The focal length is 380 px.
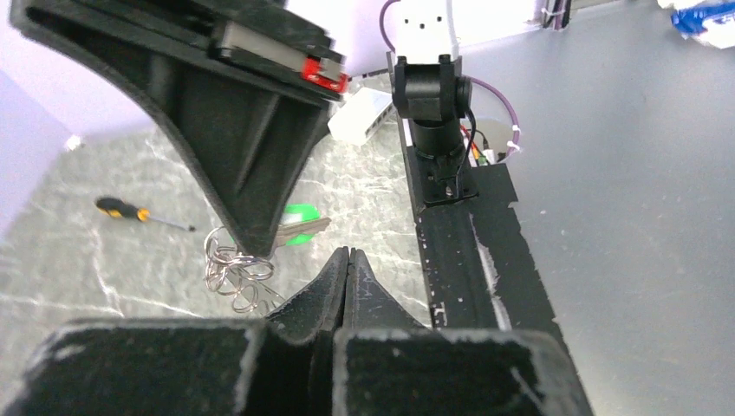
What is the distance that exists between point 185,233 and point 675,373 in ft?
1.93

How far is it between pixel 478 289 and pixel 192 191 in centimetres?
46.3

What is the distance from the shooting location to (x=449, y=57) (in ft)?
1.28

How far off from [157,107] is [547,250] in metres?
0.40

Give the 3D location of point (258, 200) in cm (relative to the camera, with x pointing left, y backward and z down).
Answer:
(4.9, -16.9, -0.4)

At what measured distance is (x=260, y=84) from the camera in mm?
138

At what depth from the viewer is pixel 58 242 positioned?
60.0cm

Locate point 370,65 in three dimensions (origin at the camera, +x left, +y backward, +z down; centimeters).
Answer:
(-0.8, -73.7, -28.6)

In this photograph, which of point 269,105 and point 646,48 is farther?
point 646,48

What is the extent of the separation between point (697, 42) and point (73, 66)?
1057 millimetres

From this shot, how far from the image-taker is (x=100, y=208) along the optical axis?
1.947 ft

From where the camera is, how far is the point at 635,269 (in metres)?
0.37

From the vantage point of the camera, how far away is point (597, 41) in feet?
1.98

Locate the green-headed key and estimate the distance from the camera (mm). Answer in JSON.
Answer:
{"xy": [299, 227], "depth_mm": 194}

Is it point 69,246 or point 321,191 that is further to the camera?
point 69,246

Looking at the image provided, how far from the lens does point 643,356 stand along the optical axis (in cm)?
32.6

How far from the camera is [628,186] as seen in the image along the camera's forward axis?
0.43 m

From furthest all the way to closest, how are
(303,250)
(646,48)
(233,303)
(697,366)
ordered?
(646,48) → (303,250) → (233,303) → (697,366)
